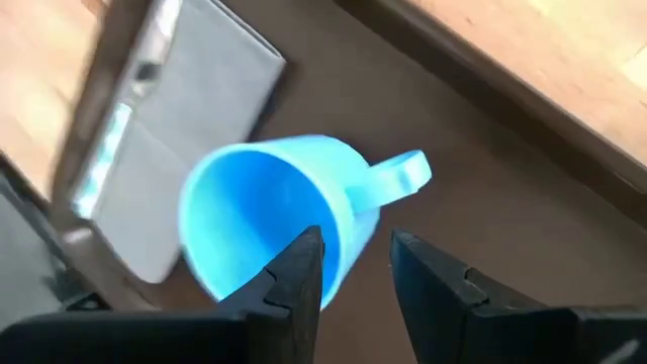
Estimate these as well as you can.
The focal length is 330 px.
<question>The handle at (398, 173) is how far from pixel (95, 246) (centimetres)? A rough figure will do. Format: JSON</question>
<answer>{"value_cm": 34}</answer>
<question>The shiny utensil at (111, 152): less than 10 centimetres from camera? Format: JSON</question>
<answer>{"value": false}</answer>
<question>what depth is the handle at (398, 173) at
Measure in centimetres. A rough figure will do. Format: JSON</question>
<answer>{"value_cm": 14}</answer>
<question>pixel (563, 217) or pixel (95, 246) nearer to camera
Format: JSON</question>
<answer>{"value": "pixel (563, 217)"}</answer>
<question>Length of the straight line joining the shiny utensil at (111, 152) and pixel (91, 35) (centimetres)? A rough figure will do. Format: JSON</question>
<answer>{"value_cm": 11}</answer>
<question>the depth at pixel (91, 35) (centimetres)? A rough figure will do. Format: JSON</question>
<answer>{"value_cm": 29}</answer>
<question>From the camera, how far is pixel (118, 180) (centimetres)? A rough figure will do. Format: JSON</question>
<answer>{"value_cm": 29}</answer>
